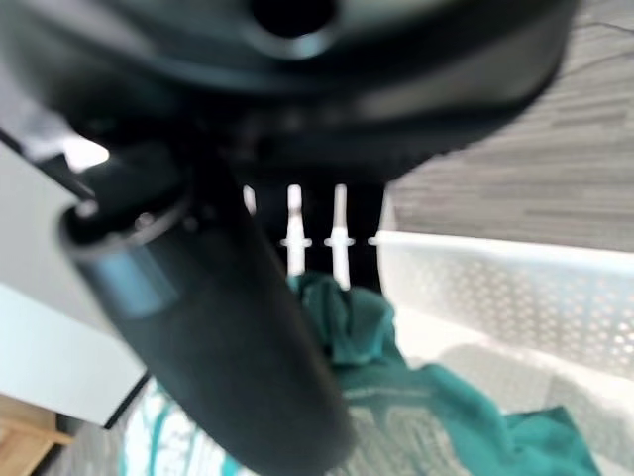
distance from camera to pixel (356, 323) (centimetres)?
9.6

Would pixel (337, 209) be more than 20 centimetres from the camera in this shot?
Nope

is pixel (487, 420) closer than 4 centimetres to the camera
Nope

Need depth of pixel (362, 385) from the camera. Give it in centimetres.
8.8

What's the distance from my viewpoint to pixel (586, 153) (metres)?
0.807

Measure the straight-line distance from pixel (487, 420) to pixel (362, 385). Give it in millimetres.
37

